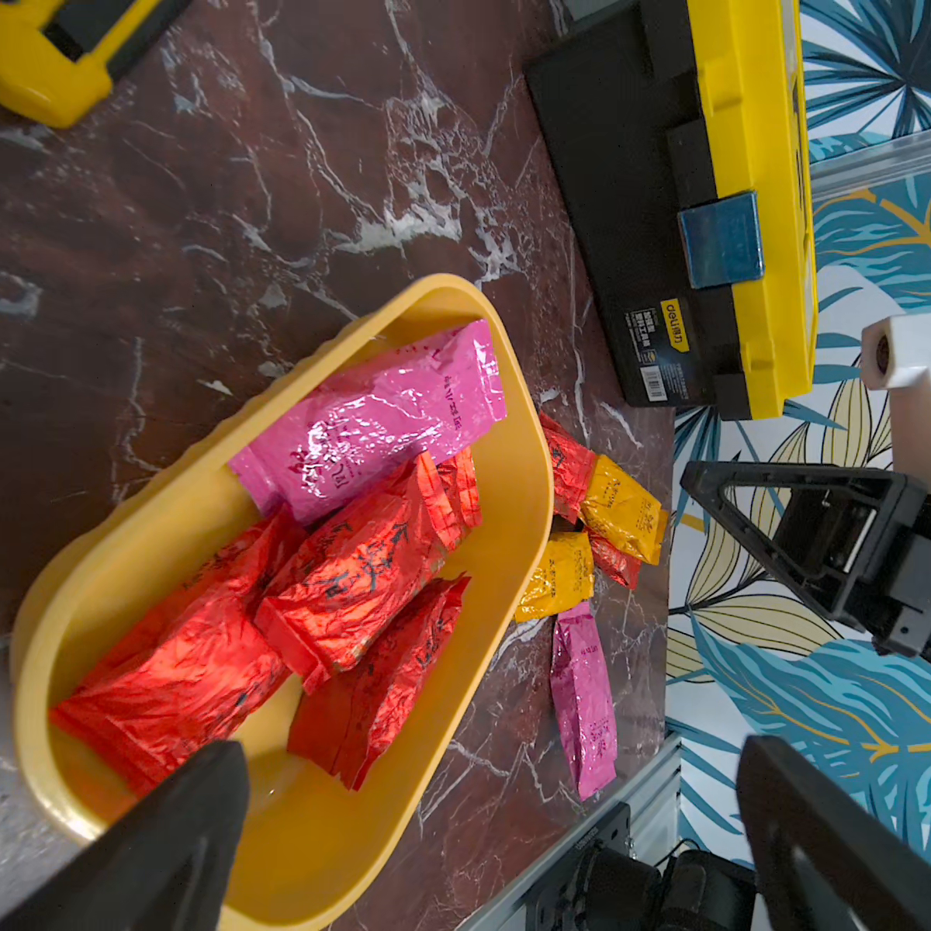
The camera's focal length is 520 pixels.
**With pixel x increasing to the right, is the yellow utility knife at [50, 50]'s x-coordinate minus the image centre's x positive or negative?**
negative

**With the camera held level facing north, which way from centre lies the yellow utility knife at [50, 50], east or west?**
west

